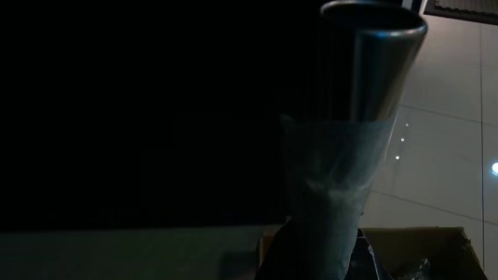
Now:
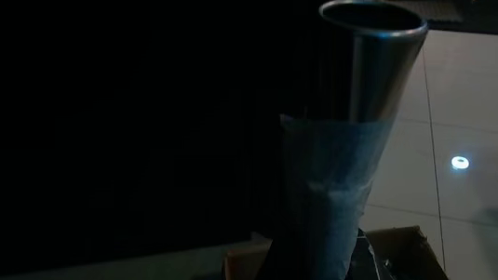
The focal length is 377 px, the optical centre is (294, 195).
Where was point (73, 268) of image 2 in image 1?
[110, 231]
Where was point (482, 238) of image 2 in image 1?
out of view
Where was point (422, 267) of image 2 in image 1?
[462, 271]
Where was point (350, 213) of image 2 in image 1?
on the gripper
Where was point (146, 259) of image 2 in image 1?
[181, 230]
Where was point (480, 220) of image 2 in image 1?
out of view
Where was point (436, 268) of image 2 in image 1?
[478, 273]
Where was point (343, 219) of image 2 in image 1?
on the gripper
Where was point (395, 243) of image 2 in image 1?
[436, 242]
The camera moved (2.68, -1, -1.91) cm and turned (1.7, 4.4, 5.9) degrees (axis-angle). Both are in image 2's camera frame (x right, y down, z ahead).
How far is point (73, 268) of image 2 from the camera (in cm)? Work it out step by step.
In image 1: (110, 231)
Lens distortion: small
With the camera's turn undone = (110, 231) rotated by (-1.7, -4.4, -5.9) degrees = (77, 265)
Parallax in x = 77 - 73 = 4 px, too small to triangulate
Estimated depth: about 95.0 cm
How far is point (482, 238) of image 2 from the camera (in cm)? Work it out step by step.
In image 1: out of view, so can't triangulate
Estimated depth: about 105.0 cm
